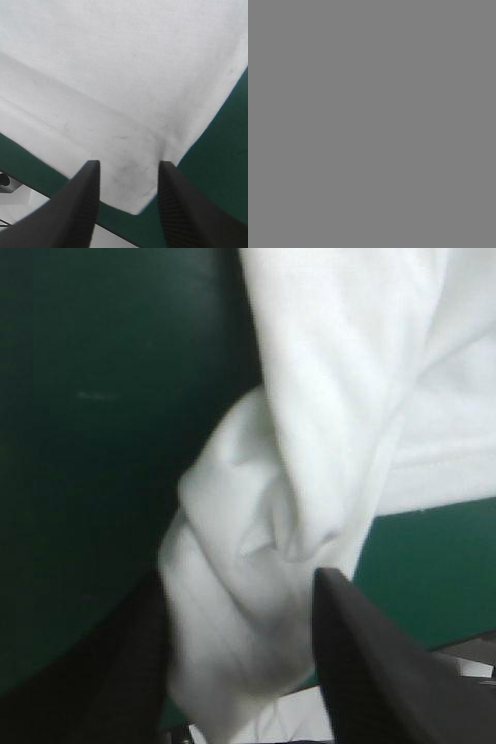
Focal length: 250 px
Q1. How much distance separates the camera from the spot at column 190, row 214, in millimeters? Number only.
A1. 77

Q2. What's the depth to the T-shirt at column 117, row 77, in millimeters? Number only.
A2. 146

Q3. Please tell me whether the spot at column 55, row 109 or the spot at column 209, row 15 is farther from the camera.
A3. spot at column 55, row 109

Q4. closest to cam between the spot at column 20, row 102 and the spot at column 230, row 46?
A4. spot at column 230, row 46

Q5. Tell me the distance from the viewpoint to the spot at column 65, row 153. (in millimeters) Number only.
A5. 175

